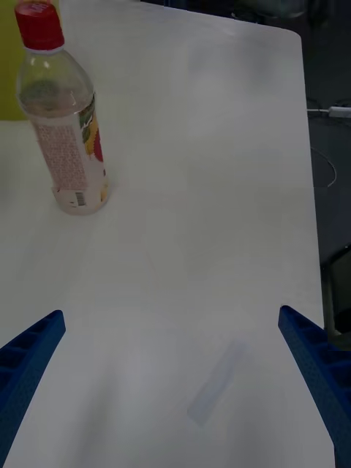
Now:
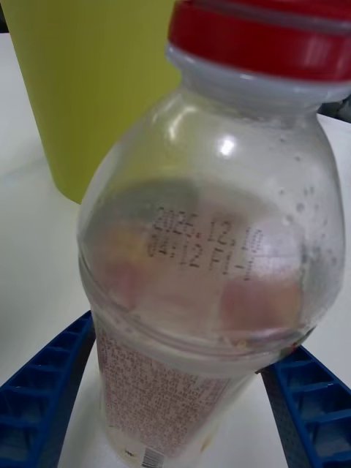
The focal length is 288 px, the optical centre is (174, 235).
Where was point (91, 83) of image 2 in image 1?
out of view
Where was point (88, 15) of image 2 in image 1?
out of view
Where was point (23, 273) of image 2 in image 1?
out of view
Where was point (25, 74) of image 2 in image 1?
out of view
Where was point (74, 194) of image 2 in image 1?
out of view
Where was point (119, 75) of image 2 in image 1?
out of view
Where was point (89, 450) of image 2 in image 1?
[51, 215]
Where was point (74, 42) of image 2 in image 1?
out of view
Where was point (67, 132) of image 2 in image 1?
out of view
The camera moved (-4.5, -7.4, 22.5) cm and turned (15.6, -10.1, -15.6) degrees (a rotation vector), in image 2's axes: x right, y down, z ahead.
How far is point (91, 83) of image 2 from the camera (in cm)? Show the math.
In image 1: out of view, so can't triangulate
Depth by eye ≈ 21.0 cm
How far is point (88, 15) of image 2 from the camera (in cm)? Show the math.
In image 1: out of view, so can't triangulate
Depth by eye ≈ 17.9 cm
